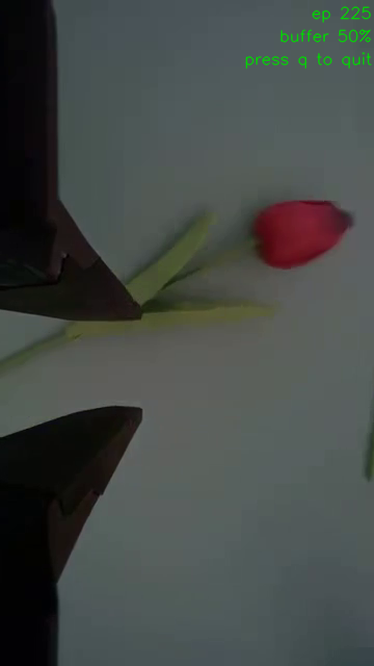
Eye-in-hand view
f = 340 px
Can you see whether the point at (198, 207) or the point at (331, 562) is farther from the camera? point at (331, 562)
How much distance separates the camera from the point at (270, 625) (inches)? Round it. 12
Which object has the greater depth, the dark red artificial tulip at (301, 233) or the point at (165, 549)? point at (165, 549)
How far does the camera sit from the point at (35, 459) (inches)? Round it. 3
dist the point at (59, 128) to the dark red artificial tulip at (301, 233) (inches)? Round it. 5
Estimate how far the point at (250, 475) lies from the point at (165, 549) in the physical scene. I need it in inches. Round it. 4
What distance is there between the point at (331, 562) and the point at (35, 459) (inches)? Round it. 13
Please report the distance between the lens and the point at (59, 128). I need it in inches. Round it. 6
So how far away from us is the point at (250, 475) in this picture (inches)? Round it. 10
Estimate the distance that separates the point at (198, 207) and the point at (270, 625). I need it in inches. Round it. 14
